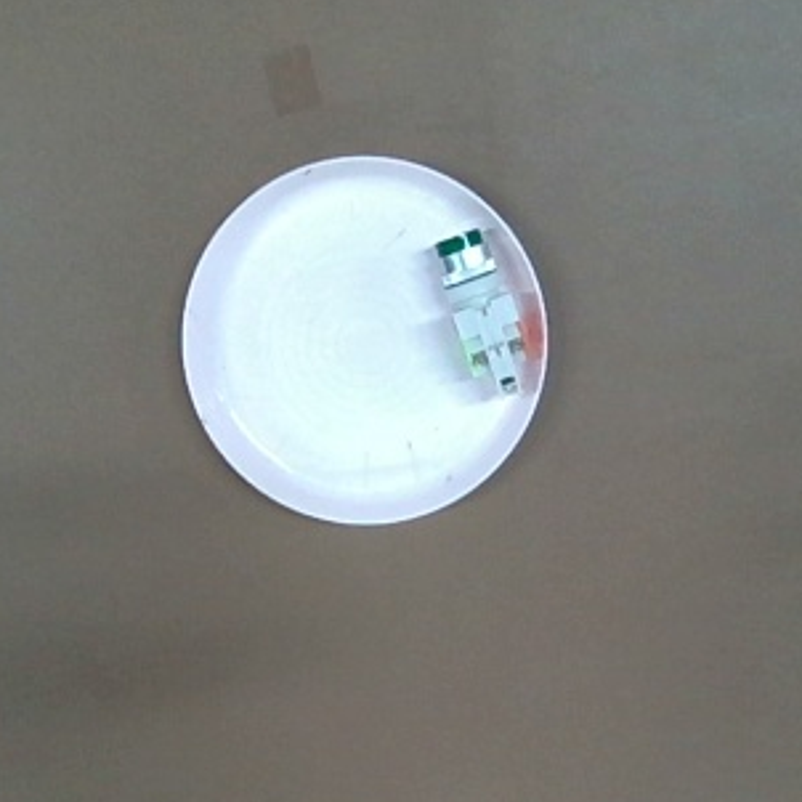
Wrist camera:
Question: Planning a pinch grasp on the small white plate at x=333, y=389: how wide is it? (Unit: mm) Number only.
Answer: 185

